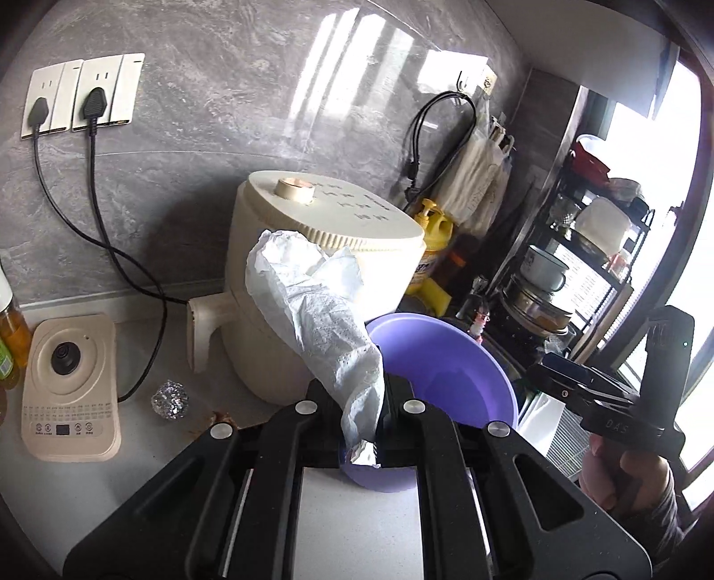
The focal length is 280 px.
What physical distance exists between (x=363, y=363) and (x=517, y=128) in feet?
2.786

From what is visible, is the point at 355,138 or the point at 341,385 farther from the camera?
the point at 355,138

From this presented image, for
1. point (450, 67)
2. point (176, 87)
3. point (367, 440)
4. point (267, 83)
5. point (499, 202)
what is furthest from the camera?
point (499, 202)

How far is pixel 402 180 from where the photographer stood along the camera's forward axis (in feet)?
1.744

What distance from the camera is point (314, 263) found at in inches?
4.63

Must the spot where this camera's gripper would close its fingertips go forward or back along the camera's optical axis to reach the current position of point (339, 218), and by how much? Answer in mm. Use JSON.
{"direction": "forward", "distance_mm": 112}

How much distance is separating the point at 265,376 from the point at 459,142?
618 mm

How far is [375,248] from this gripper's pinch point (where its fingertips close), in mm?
124

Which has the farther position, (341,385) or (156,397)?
(156,397)

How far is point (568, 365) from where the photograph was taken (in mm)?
202

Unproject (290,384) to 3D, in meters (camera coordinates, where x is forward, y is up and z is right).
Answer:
(0.299, -0.114, -0.077)

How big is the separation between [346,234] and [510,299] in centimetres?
59.7

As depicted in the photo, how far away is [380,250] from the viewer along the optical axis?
0.239 meters

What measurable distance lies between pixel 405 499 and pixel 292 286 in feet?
1.085

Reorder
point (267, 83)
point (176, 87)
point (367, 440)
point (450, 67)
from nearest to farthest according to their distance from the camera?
point (367, 440)
point (176, 87)
point (267, 83)
point (450, 67)

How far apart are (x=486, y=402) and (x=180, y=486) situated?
0.328 meters

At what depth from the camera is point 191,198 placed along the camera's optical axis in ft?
1.027

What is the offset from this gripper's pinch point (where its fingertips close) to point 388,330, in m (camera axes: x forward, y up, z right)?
(0.171, -0.014, 0.035)

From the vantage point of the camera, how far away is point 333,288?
0.382 ft

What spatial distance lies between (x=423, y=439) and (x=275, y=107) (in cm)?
39.2

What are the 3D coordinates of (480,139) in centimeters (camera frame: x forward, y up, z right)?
(50.1, 32.4, 27.6)

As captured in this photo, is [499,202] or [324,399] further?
[499,202]

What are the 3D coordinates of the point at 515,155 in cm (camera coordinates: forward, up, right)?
(57.9, 34.4, 42.0)

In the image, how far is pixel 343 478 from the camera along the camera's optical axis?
278 millimetres

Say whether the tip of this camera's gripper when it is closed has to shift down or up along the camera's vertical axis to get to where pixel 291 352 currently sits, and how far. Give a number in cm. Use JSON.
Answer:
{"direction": "down", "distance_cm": 3.2}

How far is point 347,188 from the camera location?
0.355 metres

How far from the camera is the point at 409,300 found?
645mm
